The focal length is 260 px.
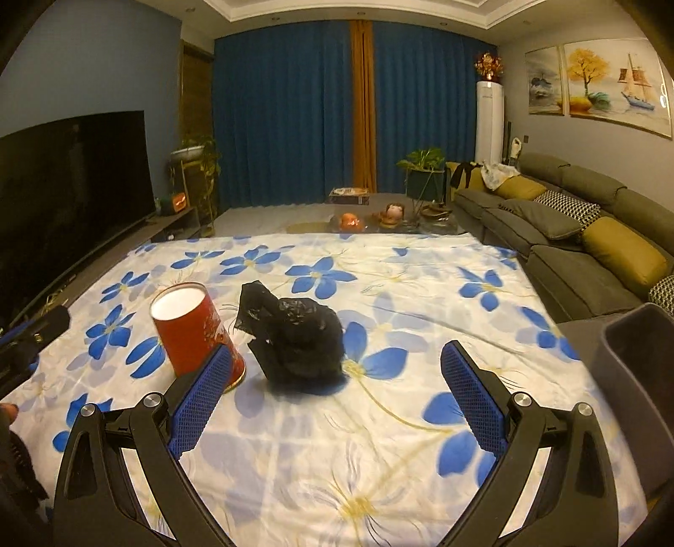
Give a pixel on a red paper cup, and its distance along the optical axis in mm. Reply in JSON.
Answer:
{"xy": [194, 333], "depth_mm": 170}

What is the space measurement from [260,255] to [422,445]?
373mm

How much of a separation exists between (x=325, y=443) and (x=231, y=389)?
0.10m

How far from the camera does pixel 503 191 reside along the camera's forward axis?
1919mm

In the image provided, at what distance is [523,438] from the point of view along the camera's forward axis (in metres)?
0.04

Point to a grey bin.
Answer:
(640, 366)

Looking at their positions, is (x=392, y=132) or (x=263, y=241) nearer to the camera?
(x=263, y=241)

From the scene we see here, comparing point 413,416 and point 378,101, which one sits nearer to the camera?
point 413,416

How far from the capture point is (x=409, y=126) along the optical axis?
104.31 inches

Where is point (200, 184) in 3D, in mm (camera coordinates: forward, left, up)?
(1959, 1176, 799)

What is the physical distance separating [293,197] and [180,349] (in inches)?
124.88

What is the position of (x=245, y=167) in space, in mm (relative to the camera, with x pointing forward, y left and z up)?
(2952, 1125, 1360)

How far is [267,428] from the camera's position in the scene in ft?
0.56

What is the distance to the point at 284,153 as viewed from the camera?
2874 millimetres

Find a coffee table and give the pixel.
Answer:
(386, 198)

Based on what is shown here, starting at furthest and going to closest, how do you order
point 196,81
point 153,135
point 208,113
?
point 208,113, point 196,81, point 153,135

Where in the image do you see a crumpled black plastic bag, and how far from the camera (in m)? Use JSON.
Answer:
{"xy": [295, 341], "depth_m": 0.189}

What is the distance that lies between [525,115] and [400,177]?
5.963 ft

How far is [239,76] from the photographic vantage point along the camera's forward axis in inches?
92.79

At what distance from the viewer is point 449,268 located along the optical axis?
380 mm

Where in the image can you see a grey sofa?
(566, 272)

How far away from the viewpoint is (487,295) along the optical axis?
12.43 inches
